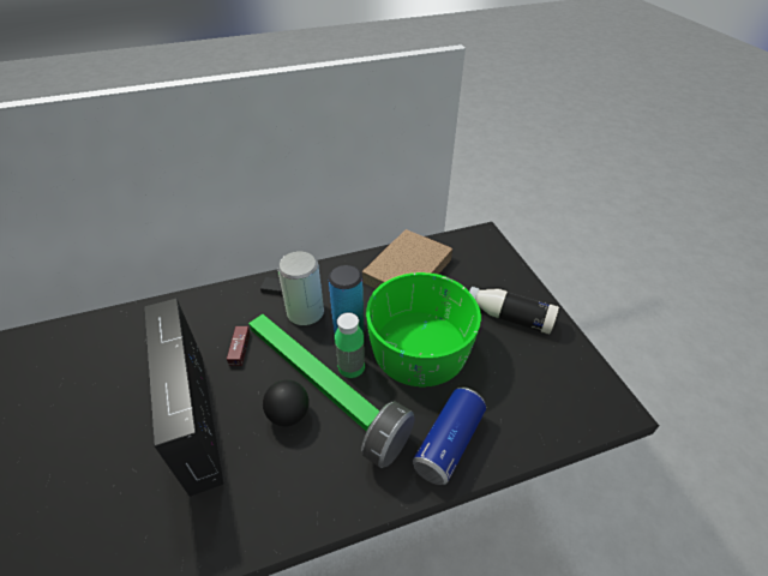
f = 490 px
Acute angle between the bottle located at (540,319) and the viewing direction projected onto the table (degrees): 66
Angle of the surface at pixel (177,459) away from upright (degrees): 0
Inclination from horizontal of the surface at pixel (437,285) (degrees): 86
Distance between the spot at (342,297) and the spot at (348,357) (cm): 9
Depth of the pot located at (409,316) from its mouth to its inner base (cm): 9
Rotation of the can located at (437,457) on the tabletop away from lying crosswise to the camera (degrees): 58
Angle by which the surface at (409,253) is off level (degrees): 0
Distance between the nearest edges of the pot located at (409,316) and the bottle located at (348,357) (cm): 1
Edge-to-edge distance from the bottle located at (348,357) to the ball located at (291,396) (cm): 7
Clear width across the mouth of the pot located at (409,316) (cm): 17
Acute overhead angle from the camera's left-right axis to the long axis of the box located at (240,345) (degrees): 90
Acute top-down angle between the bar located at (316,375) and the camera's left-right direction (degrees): 43
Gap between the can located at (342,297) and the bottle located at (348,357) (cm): 3
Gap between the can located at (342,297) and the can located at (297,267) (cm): 3
